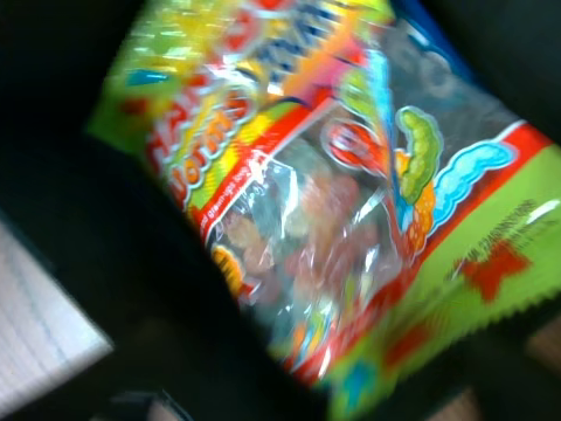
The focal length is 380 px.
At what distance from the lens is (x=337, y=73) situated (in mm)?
138

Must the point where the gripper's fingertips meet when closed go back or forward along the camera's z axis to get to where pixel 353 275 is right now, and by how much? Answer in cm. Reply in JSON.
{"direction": "forward", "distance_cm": 4.5}

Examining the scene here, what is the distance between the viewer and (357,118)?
0.138m

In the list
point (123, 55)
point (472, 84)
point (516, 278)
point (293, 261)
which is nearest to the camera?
point (516, 278)

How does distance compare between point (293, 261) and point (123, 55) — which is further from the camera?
point (123, 55)

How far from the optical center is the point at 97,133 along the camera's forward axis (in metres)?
0.194

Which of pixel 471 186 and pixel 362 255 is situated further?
pixel 362 255

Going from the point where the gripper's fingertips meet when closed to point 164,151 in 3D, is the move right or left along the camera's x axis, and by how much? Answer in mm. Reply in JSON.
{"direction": "left", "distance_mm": 58}

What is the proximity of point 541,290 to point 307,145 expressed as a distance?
0.090 m

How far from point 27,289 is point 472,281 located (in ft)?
0.776

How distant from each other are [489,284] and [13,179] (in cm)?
17.6

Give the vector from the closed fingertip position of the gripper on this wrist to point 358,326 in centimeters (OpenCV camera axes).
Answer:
(2.2, 0.8, 4.3)

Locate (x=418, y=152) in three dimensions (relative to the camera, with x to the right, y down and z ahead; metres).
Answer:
(0.048, -0.020, 0.128)

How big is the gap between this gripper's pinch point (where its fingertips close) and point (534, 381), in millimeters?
50

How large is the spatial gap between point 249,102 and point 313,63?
0.098 feet

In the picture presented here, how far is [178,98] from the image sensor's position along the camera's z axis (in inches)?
6.60

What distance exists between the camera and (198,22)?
6.39 inches

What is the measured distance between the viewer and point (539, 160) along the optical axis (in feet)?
0.361

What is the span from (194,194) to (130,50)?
0.071m

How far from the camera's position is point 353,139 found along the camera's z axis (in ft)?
0.454

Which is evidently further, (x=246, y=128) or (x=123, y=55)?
(x=123, y=55)

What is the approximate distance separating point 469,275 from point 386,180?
0.138ft

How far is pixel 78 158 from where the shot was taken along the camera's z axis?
0.188 m

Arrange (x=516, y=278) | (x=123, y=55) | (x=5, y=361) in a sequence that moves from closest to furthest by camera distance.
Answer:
(x=516, y=278)
(x=123, y=55)
(x=5, y=361)

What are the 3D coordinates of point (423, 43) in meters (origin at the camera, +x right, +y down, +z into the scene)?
(0.051, -0.060, 0.131)

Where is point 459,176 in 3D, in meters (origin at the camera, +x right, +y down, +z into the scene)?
(0.059, -0.011, 0.120)

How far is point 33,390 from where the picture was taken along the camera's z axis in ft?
0.769
